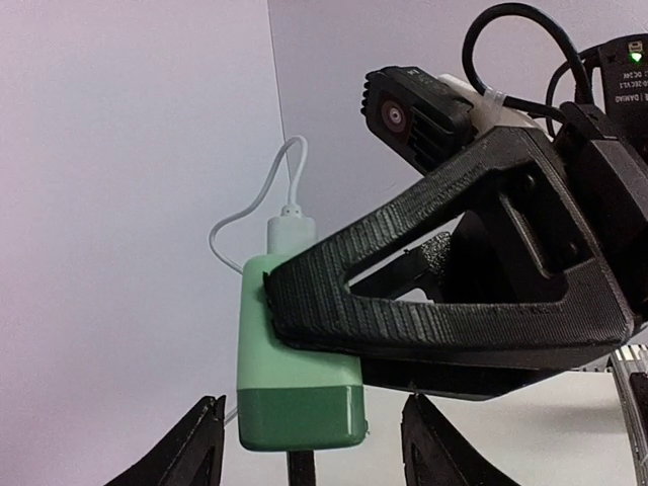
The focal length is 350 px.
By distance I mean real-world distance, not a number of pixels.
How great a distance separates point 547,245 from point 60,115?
19.53 inches

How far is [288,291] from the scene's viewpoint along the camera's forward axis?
6.9 centimetres

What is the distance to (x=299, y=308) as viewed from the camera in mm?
67

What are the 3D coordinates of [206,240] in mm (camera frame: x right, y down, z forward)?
(-189, 6, 584)

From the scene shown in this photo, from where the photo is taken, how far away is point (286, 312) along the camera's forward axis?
67mm

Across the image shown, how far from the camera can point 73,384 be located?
1.178 feet

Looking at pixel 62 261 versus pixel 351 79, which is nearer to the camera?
pixel 62 261

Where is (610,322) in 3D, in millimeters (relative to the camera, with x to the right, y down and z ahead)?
(59, 17, 49)

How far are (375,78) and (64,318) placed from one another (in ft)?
1.476

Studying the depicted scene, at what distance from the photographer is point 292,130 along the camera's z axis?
0.759 metres

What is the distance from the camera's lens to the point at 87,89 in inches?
14.60

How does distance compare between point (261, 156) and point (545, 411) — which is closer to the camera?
point (545, 411)

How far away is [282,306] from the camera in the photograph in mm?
68

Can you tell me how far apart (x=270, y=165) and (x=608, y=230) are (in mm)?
712

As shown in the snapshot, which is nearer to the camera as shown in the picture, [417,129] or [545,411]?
[417,129]

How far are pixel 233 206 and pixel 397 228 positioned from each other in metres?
0.596

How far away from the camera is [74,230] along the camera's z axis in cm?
37.5
